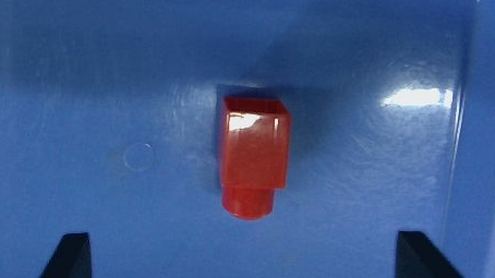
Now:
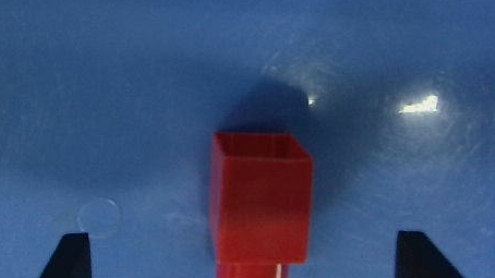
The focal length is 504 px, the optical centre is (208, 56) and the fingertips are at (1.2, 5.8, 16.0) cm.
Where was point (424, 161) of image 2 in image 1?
[383, 124]
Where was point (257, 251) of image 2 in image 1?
[250, 178]
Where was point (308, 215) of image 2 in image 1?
[287, 154]
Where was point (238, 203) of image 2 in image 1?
[237, 143]
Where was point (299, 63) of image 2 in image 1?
[288, 47]
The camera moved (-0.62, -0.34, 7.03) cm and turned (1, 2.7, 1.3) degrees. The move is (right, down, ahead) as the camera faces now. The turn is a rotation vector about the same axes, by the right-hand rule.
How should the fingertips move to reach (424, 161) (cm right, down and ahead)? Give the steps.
Same point in image 1: (383, 124)
Lens distortion: small
With the camera's turn undone = (383, 124) rotated by (-1, -2.7, -1.3) degrees = (359, 128)
Shift in x = 359 − 424 = -65 px
Pixels from centre = 359 − 208 = 151 px
Depth = (focal length × move right − pixels from centre × move ahead) / shift = (504 × (-0.62) − 151 × 7.03) / (-65) = (-312.48 − 1061.53) / (-65) = -1374.01 / (-65) = 21.1 cm
Right of the camera = (x − centre x) × depth / focal length = (424 − 208) × 21.1 / 504 = 9.0 cm
Down from the camera = (y − centre y) × depth / focal length = (161 − 56) × 21.1 / 504 = 4.4 cm
Offset = (right, down, depth) − fingertips = (9.0, 4.4, 21.1) − (1.2, 5.8, 16.0) = (7.8, -1.4, 5.1) cm
Between the fingers? no
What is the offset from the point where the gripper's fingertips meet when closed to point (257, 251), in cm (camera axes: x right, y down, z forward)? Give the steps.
Same point in image 1: (250, 178)
Lens distortion: small
With the camera's turn undone = (250, 178) rotated by (-1, -2.7, -1.3) degrees = (229, 186)
Shift in y = 186 − 251 = -65 px
Pixels from centre = 186 − 56 = 130 px
Depth = (focal length × move down − pixels from centre × move ahead) / shift = (504 × (-0.34) − 130 × 7.03) / (-65) = (-171.36 − 913.9) / (-65) = -1085.26 / (-65) = 16.7 cm
Right of the camera = (x − centre x) × depth / focal length = (257 − 208) × 16.7 / 504 = 1.6 cm
Down from the camera = (y − centre y) × depth / focal length = (251 − 56) × 16.7 / 504 = 6.5 cm
Offset = (right, down, depth) − fingertips = (1.6, 6.5, 16.7) − (1.2, 5.8, 16.0) = (0.4, 0.7, 0.7) cm
Between the fingers? yes
